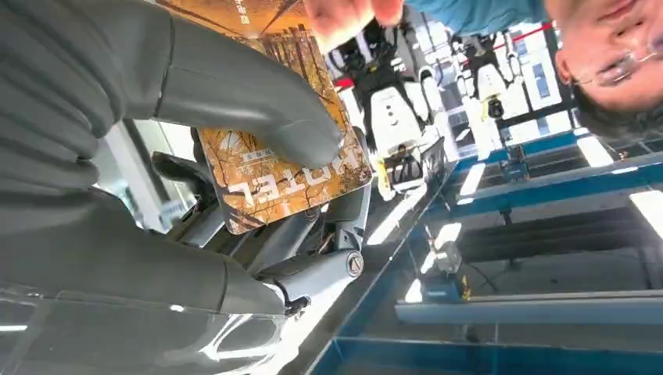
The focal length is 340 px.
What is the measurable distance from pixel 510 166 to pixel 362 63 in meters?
2.850

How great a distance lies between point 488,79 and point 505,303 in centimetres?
257.6

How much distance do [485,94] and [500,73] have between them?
26.6 cm

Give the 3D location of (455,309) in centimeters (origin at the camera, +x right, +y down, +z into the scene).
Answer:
(82.3, 80.2, 225.6)

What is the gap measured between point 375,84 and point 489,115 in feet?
7.692

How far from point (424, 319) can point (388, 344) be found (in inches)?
12.22

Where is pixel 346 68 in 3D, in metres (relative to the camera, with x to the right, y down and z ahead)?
(0.087, -0.746, 2.066)

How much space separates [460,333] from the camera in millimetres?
2310

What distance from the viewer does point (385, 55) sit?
2027 mm

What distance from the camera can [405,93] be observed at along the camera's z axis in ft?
6.732

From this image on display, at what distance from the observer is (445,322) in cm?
231.3

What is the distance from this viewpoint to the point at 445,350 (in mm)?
2266

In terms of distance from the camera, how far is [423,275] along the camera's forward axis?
2270 millimetres

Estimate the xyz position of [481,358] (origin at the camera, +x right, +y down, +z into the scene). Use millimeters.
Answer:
(985, 1115, 2223)

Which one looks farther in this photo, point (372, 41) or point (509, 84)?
point (509, 84)

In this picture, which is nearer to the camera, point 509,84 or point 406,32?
point 406,32

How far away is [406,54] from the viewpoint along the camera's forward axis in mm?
2095

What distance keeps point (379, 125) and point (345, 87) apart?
0.356m

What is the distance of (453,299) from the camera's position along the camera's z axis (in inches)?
84.22

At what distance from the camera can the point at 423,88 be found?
2.087m
